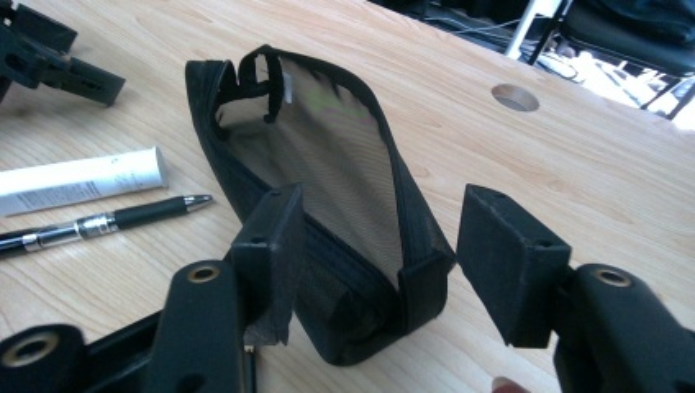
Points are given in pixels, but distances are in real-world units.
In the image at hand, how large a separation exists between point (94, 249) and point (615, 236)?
341mm

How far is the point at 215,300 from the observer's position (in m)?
0.06

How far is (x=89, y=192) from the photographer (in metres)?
0.21

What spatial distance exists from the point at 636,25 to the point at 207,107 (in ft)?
4.29

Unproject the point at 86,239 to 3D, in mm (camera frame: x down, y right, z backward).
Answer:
(25, -150, -203)

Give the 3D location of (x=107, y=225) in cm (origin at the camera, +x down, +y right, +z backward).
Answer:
(1.7, -13.6, -20.1)

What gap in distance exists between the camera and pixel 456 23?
6.312 feet

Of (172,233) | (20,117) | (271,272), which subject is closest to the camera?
(271,272)

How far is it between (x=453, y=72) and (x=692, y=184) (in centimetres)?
23.5

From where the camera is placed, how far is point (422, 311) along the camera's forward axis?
5.03 inches

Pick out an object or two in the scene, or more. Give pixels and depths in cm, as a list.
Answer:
- pouch (328, 140): 28.3 cm

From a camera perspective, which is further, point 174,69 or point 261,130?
point 174,69

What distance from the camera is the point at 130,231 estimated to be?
0.687ft

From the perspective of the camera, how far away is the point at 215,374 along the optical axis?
0.05 meters

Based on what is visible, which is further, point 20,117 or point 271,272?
point 20,117

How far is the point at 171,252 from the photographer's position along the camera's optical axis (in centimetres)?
20.4

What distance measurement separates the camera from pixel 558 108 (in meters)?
0.36

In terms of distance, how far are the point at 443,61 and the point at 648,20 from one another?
101.6 cm
